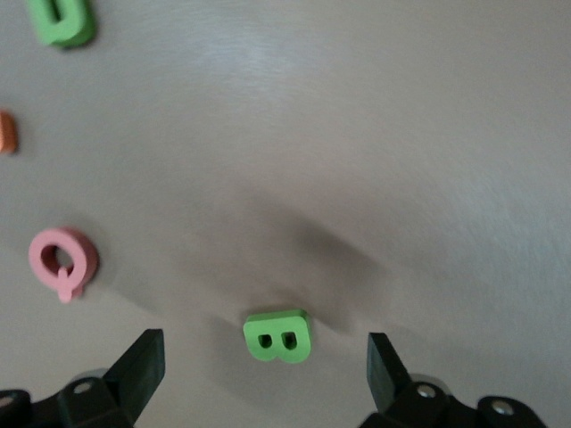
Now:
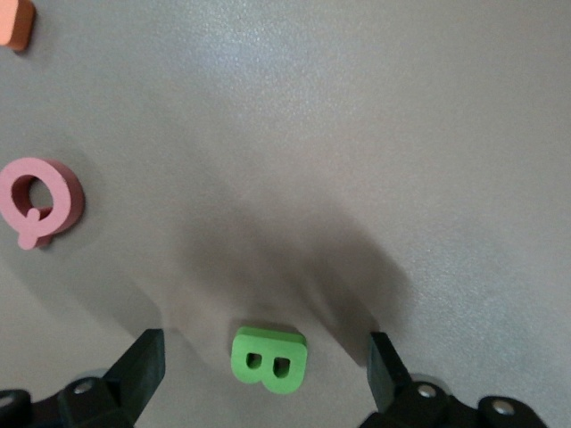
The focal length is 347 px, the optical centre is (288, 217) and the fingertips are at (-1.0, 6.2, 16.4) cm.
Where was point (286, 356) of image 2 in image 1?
[290, 330]
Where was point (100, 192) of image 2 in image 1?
[106, 241]
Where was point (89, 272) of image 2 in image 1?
[119, 304]
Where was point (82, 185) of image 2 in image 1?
[90, 239]
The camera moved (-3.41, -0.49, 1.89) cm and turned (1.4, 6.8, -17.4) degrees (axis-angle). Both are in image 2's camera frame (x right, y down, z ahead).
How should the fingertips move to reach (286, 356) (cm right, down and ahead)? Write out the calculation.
Match in image 1: (290, 330)
Lens distortion: small
With the camera's turn undone = (290, 330) rotated by (-1.4, -6.8, 17.4) degrees = (213, 330)
Parallax in x = 213 - 286 = -73 px
Pixels from centre = 213 - 288 = -75 px
Depth = (focal length × move right - pixels from centre × move ahead) / parallax = (347 × (-3.41) - (-75) × 1.89) / (-73) = (-1183.27 - (-141.75)) / (-73) = -1041.52 / (-73) = 14.3 cm
Right of the camera = (x - centre x) × depth / focal length = (286 - 288) × 14.3 / 347 = -0.1 cm
Down from the camera = (y - centre y) × depth / focal length = (356 - 217) × 14.3 / 347 = 5.7 cm
Offset = (right, down, depth) - fingertips = (-0.1, 5.7, 14.3) - (-1.0, 6.2, 16.4) = (0.9, -0.5, -2.1) cm
If I closed now, would that point be between the fingertips? yes
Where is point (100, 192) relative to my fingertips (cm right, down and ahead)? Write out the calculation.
Match in image 1: (106, 241)
Lens distortion: small
With the camera's turn undone = (106, 241) rotated by (-1.4, -6.8, 17.4) degrees = (50, 185)
Parallax in x = 50 - 100 = -50 px
Pixels from centre = 50 - 288 = -238 px
Depth = (focal length × move right - pixels from centre × move ahead) / parallax = (347 × (-3.41) - (-238) × 1.89) / (-50) = (-1183.27 - (-449.82)) / (-50) = -733.45 / (-50) = 14.7 cm
Right of the camera = (x - centre x) × depth / focal length = (100 - 288) × 14.7 / 347 = -8.0 cm
Down from the camera = (y - centre y) × depth / focal length = (192 - 217) × 14.7 / 347 = -1.1 cm
Offset = (right, down, depth) - fingertips = (-8.0, -1.1, 14.7) - (-1.0, 6.2, 16.4) = (-7.0, -7.3, -1.7) cm
If I closed now, would that point be between the fingertips? no
